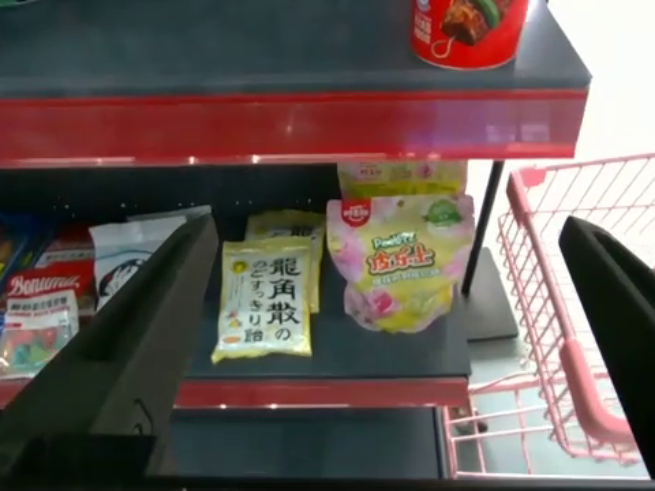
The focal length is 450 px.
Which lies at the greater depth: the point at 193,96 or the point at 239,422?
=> point at 239,422
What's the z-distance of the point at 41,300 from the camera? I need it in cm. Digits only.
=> 64.3
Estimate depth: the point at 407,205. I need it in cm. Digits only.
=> 52.7
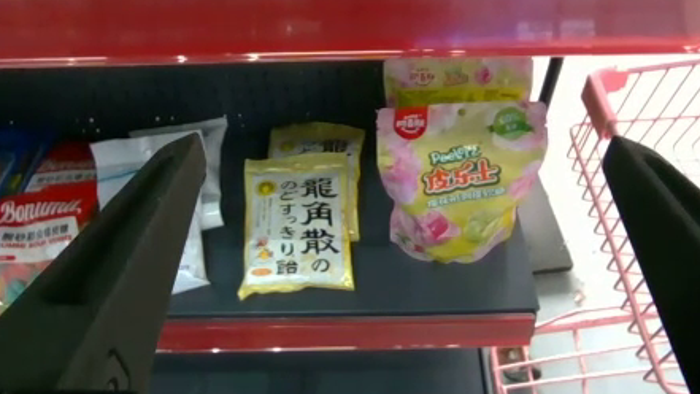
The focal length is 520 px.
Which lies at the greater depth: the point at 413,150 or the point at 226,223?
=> point at 226,223
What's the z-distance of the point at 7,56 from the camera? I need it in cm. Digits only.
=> 27.4
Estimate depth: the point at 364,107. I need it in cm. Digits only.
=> 72.2
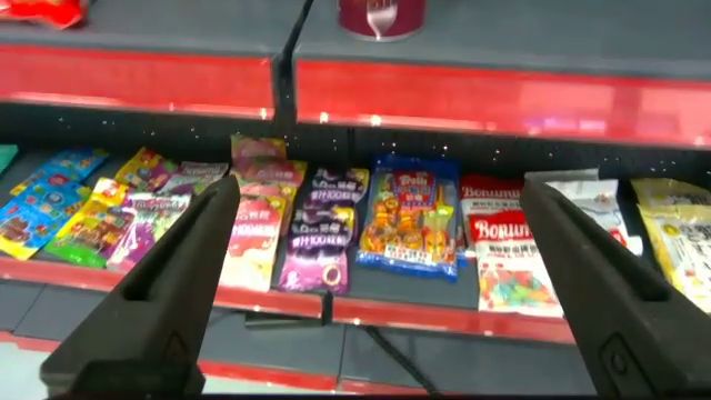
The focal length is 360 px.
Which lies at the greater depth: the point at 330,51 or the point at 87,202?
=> point at 87,202
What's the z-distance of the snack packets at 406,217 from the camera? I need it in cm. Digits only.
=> 59.8
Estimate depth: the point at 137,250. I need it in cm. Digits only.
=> 58.6
